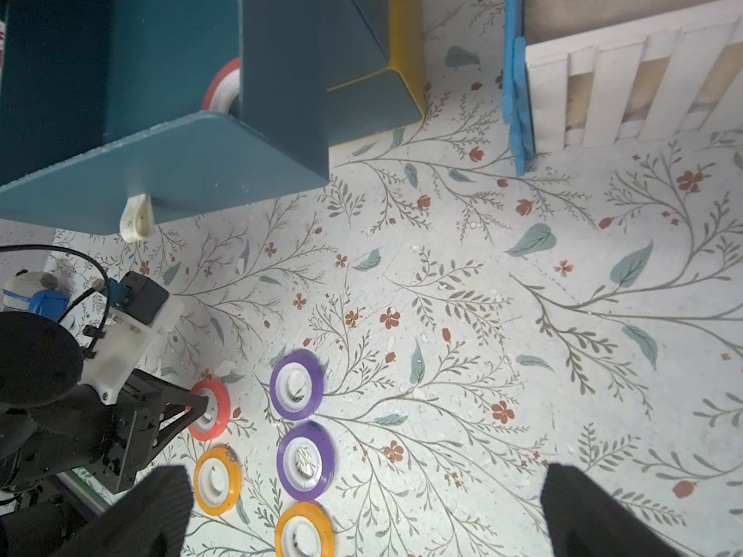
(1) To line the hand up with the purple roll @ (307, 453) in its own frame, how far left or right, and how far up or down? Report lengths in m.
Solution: Left: 0.053 meters; down: 0.196 meters
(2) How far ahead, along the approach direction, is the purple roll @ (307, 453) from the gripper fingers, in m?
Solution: Roughly 0.172 meters
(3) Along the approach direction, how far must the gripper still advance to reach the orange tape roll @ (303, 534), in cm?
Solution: Roughly 13.5 centimeters
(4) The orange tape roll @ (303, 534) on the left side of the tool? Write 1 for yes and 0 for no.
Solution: 1
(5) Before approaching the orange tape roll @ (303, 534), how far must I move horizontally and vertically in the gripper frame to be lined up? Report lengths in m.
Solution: Left: 0.054 meters; down: 0.243 meters
